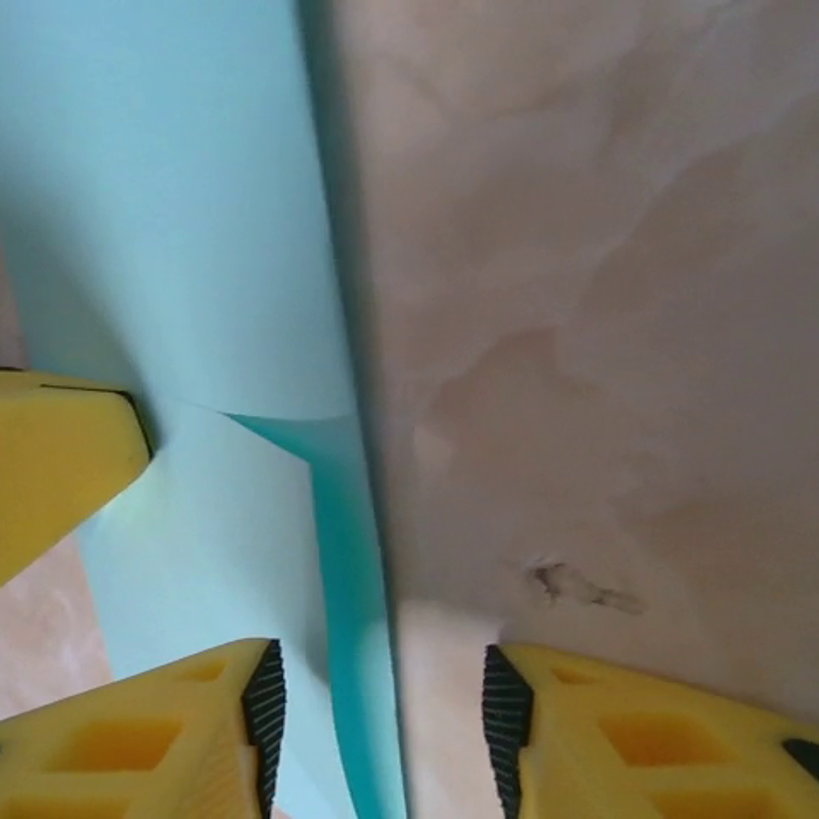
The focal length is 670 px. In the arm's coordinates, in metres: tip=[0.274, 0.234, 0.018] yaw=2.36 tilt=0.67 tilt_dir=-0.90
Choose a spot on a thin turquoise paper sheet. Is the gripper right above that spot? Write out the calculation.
Thin turquoise paper sheet: at (142, 135)
Spot straight below the gripper: (422, 642)
Offset right in the picture ≈ -0.051 m
Offset up in the picture ≈ 0.069 m
Picture right, in the arm's axes = (cos(yaw), sin(yaw)) = (cos(2.36), sin(2.36)) = (-0.710, 0.704)
Picture up, in the arm's axes = (-sin(yaw), cos(yaw)) = (-0.704, -0.710)
Move = offset right * picture right + offset up * picture up = -0.051 * (-0.710, 0.704) + 0.069 * (-0.704, -0.710) = (-0.012, -0.085) m
Goal = tip + move = (0.274, 0.234) + (-0.012, -0.085) = (0.262, 0.149) m
Length of the move = sqrt((-0.012)^2 + (-0.085)^2) = 0.086 m
Lined up (within 0.02 m)? 0.086 >= 0.02, so no
